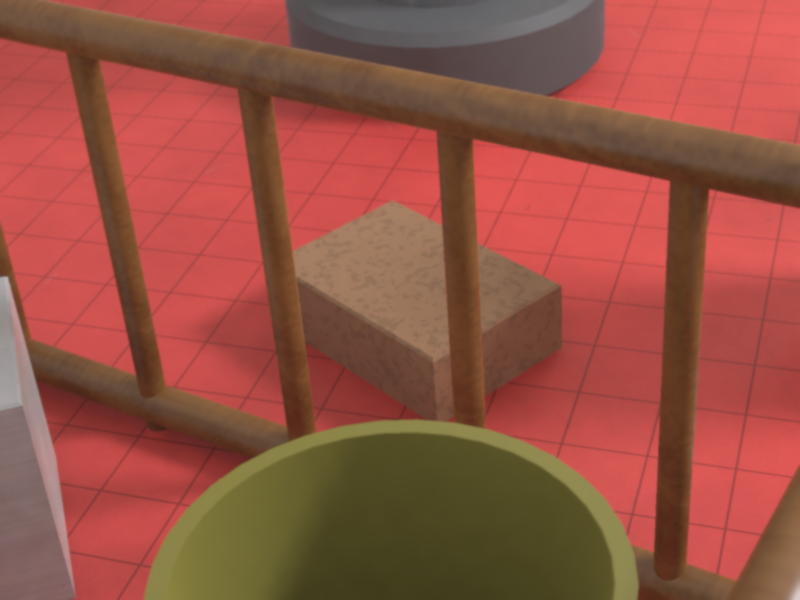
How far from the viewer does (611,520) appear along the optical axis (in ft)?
0.634

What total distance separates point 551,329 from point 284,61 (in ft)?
0.449

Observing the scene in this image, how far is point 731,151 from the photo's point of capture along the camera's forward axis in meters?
0.248

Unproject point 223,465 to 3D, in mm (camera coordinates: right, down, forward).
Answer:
(-47, 44, 373)

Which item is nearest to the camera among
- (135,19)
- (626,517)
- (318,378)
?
(135,19)

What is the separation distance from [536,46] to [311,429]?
219mm

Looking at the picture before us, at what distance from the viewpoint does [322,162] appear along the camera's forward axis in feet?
1.669

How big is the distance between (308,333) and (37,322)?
0.290 ft

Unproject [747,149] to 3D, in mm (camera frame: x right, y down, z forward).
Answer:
(61, -26, 247)

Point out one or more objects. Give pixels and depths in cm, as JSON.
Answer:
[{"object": "box", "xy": [402, 308], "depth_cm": 38.7}]

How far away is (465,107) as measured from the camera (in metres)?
0.272

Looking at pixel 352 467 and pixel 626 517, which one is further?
pixel 626 517

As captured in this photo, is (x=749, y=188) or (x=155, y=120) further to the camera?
(x=155, y=120)

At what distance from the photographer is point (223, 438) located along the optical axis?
1.210 feet

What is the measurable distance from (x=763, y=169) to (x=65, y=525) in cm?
20.1

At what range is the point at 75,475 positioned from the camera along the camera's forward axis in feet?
1.226

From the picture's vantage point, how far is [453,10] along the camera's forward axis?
20.74 inches

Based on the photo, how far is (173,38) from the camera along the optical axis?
1.004ft
